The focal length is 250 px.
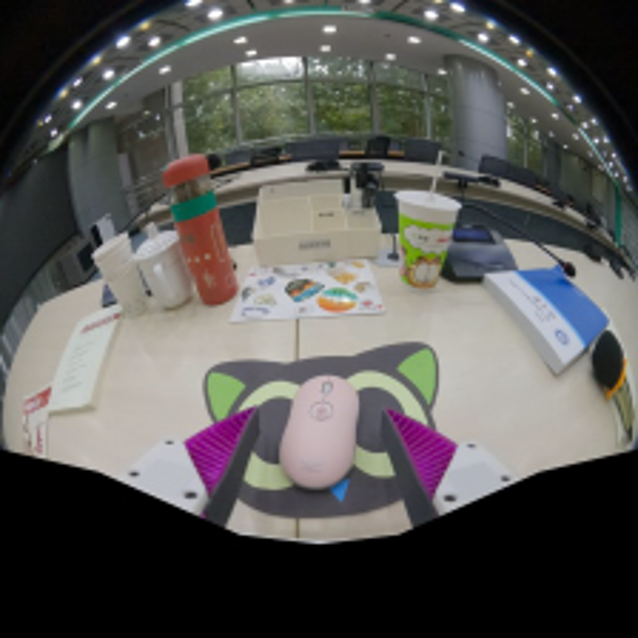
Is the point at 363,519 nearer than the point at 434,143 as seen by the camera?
Yes

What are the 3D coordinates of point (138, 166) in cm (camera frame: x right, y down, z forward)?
(-374.7, -313.2, 327.7)

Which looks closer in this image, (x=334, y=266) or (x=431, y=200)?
(x=431, y=200)

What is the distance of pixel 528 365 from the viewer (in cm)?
22.3

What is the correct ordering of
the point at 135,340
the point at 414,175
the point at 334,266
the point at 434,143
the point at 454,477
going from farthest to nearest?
the point at 434,143
the point at 414,175
the point at 334,266
the point at 135,340
the point at 454,477

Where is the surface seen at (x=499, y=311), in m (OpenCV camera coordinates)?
(0.271, -0.010, 0.302)

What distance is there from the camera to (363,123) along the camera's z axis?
3677 mm

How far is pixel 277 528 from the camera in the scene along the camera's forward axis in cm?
13.7

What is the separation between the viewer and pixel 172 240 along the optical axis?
1.015ft

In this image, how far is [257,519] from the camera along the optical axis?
0.142 m

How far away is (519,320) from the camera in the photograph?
0.267m

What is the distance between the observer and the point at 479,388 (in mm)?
215

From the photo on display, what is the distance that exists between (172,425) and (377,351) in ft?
0.777

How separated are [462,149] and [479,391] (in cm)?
411.0

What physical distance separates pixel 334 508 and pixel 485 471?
5.09 inches

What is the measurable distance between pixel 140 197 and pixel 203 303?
17.957 feet

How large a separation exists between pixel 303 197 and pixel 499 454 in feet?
1.653

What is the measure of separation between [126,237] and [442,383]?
0.490 meters

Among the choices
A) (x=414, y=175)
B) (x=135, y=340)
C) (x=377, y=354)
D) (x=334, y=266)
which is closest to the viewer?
(x=377, y=354)

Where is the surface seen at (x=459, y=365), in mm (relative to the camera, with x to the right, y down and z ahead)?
(156, 53, 242)

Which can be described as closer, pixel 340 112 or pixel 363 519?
pixel 363 519

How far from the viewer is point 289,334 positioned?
300 mm

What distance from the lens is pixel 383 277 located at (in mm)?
382
